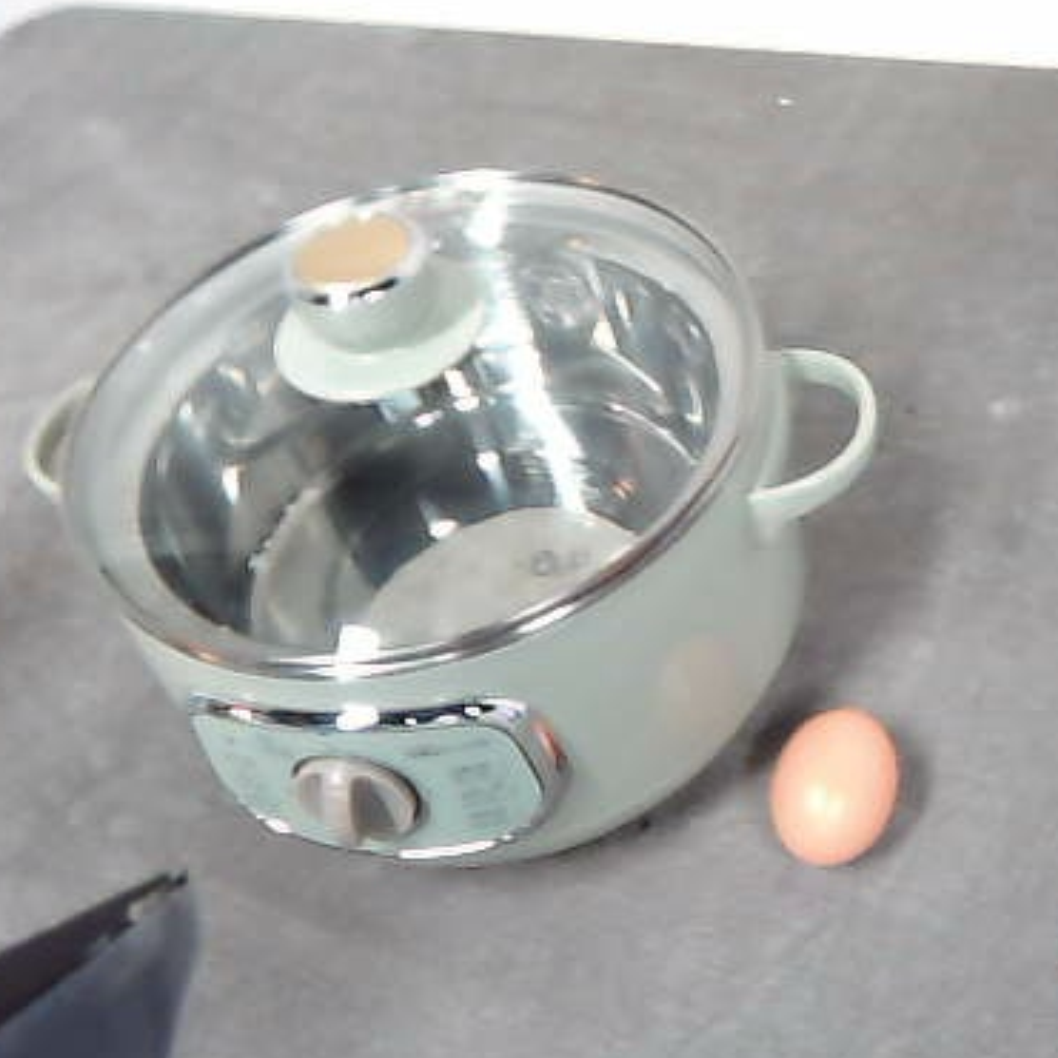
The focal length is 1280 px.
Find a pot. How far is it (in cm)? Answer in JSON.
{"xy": [432, 500], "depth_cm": 54.3}
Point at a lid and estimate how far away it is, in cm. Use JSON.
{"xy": [432, 414], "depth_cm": 52.1}
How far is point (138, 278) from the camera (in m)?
0.754
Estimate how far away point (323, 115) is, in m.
0.837
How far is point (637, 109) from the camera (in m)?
0.781
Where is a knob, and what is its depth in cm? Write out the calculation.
Pixel: (369, 805)
Opposite edges: (300, 801), (417, 801)
Size in the image = 417 - 300 = 117 px
True size ≈ 3.7 cm
Depth = focal length * true size / size in the image = 1280 * 3.7 / 117 = 40.5 cm
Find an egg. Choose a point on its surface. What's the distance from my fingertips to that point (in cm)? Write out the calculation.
Where the fingertips would meet: pixel (666, 908), depth ≈ 13.4 cm
Egg: pixel (836, 765), depth ≈ 43.7 cm
Forward = object depth - fingertip depth = 43.7 - 13.4 = 30.3 cm
Right of the fingertips ≈ 5.8 cm
Down from the fingertips ≈ 1.0 cm
Straight-line distance = sqrt(forward^2 + right^2 + down^2) = sqrt(30.3^2 + 5.8^2 + 1.0^2) = 30.9 cm
